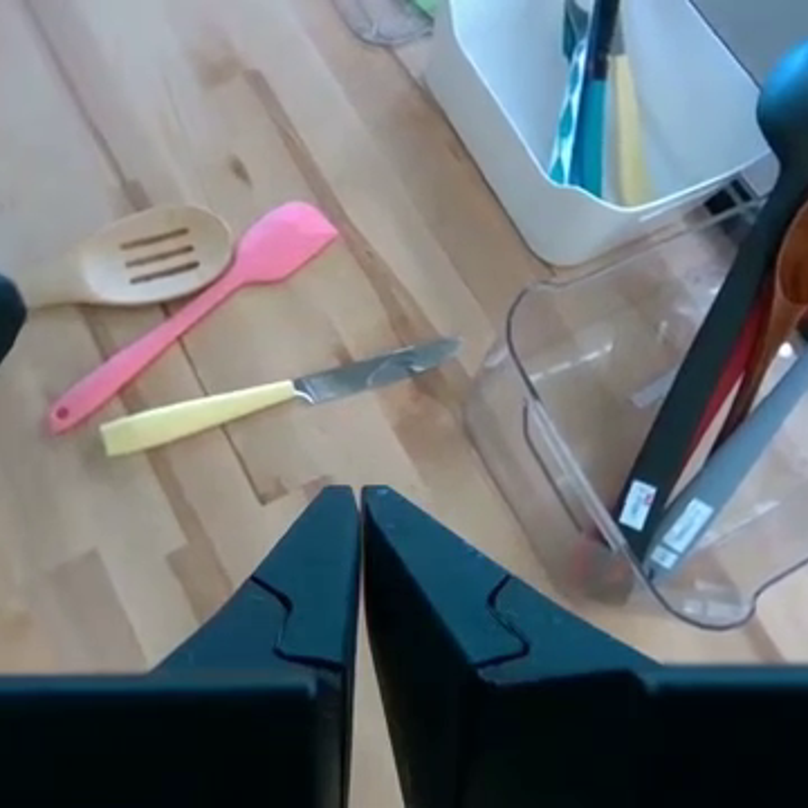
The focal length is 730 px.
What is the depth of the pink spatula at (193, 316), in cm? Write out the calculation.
Actual size: about 20.7 cm
Edge pixels: (55, 432), (319, 212)
Size in the image = sqrt((319 - 55)^2 + (432 - 212)^2) = 344 px
Depth = focal length * actual size / size in the image = 730 * 20.7 / 344 = 43.9 cm
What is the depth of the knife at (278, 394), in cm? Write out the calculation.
Actual size: about 21.4 cm
Edge pixels: (103, 441), (459, 347)
Size in the image = sqrt((459 - 103)^2 + (441 - 347)^2) = 368 px
Depth = focal length * actual size / size in the image = 730 * 21.4 / 368 = 42.5 cm
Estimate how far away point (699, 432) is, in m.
0.389
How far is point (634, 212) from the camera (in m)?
0.385
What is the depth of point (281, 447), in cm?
41.2
